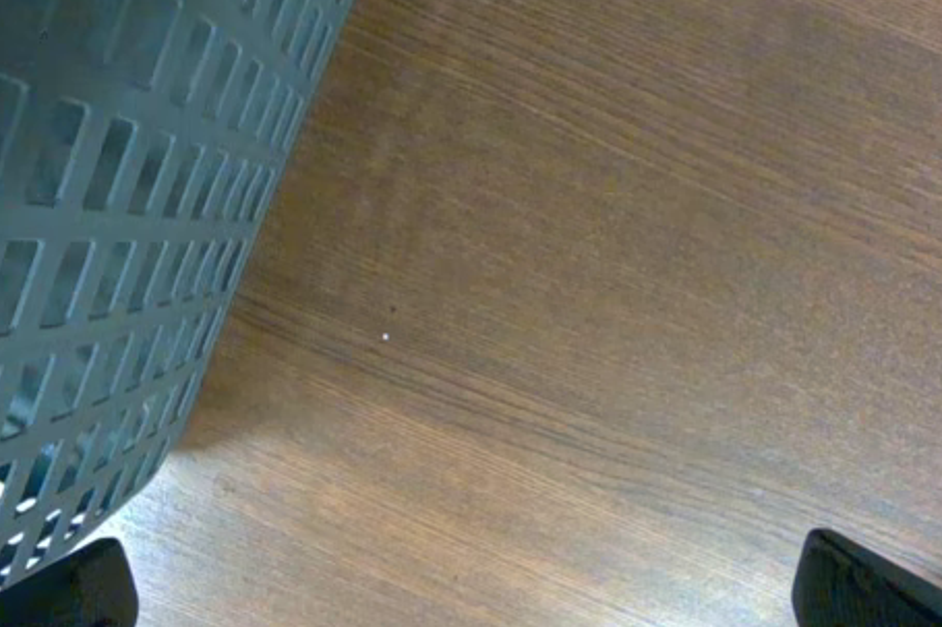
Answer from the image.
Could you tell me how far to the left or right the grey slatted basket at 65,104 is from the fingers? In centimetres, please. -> Left by 9.4 cm
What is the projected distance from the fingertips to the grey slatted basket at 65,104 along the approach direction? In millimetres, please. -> 93 mm
